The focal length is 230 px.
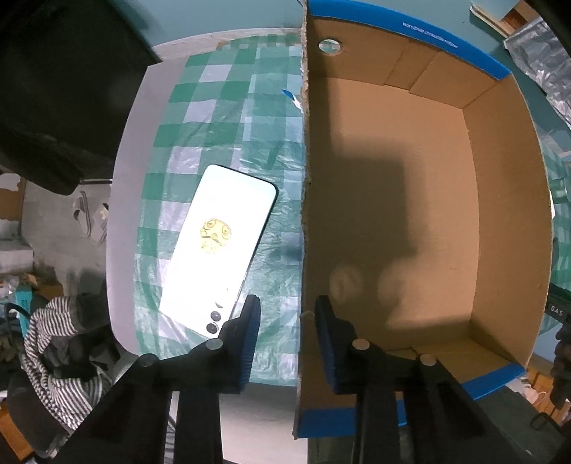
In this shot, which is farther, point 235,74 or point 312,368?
point 235,74

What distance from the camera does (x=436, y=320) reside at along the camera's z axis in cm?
19.2

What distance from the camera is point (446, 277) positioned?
0.193 meters

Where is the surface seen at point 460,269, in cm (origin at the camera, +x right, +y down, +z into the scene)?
(19.3, 3.8, 19.3)

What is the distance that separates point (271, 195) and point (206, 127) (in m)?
0.102

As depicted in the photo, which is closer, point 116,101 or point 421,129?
point 421,129

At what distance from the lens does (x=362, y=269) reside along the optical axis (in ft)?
0.643

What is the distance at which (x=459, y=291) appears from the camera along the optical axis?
0.630 ft

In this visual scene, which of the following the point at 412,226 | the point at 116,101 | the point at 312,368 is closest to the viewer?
the point at 312,368

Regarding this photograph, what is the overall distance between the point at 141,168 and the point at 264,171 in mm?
140

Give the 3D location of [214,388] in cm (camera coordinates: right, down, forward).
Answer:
(-2.3, 5.0, 5.8)

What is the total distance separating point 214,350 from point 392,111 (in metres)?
0.258

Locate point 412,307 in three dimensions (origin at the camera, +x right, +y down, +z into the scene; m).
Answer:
(0.127, 0.074, 0.194)

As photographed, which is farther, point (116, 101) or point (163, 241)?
point (116, 101)

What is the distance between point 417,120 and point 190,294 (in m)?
0.302

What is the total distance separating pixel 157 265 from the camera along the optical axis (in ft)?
0.665

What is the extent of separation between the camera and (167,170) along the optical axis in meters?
0.205

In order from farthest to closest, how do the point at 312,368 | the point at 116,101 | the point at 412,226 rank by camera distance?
the point at 116,101 > the point at 412,226 > the point at 312,368

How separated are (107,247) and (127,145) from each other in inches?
4.78

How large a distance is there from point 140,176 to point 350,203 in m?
0.220

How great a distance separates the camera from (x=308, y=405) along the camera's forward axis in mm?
114

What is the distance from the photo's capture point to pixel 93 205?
91.0 cm

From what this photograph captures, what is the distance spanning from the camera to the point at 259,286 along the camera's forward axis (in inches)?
7.88
